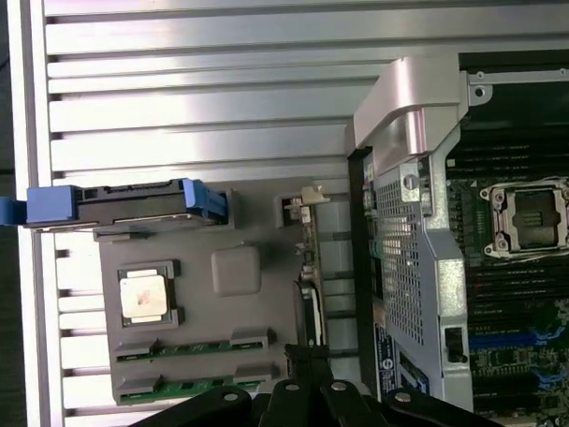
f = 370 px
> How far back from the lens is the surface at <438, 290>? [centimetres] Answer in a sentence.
Seen from the camera, the surface at <438, 290> lies at a depth of 21 centimetres.
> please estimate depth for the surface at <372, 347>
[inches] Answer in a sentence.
In this image, the depth of the surface at <372, 347> is roughly 14 inches.
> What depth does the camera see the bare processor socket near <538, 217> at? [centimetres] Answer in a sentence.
The bare processor socket near <538, 217> has a depth from the camera of 36 centimetres.
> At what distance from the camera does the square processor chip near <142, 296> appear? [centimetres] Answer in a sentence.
Looking through the camera, the square processor chip near <142, 296> is about 35 centimetres away.
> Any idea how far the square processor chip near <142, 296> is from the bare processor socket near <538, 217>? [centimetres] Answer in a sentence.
The square processor chip near <142, 296> and the bare processor socket near <538, 217> are 39 centimetres apart.
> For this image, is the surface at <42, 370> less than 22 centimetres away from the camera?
no
